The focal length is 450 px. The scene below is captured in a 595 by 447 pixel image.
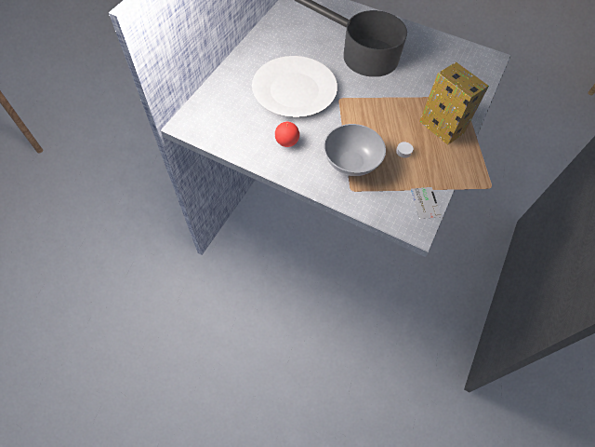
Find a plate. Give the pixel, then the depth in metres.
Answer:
(294, 86), 1.250 metres

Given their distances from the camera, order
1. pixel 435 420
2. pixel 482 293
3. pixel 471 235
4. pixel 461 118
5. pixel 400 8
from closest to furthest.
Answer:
1. pixel 461 118
2. pixel 435 420
3. pixel 482 293
4. pixel 471 235
5. pixel 400 8

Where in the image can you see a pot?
[371, 35]

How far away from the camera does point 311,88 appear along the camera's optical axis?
1.247 m

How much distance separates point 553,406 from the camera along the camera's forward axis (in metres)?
1.539

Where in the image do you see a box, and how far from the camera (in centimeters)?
(453, 102), 107.1 centimeters

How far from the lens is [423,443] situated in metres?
1.469

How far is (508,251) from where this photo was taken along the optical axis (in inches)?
71.85

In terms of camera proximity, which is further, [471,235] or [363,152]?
[471,235]

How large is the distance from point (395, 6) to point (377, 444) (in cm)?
233.0

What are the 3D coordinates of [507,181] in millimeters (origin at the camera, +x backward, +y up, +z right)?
(-2014, 191, 947)

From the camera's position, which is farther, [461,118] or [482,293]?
[482,293]

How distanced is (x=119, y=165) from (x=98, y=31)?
954 millimetres

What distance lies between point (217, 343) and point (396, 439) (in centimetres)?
69.2

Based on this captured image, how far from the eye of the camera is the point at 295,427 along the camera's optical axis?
1.481 metres

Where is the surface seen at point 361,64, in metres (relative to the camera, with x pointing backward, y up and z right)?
(-1.257, 0.447, 0.179)

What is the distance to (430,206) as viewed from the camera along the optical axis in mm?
1067

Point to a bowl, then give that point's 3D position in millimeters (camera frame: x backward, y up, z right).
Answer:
(354,149), at (-1141, 189, 146)

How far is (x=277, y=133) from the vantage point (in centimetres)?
110.7

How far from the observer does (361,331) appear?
1651mm

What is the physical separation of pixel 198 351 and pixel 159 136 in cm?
80.7
